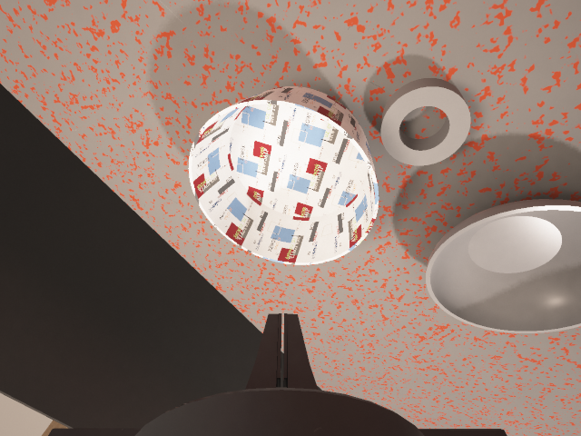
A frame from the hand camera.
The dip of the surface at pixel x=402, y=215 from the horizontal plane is 0 degrees.
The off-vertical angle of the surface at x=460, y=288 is 48 degrees.
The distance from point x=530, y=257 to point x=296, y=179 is 219 millimetres.
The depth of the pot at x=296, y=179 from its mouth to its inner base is 54 millimetres.
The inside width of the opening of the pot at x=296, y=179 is 140 millimetres.
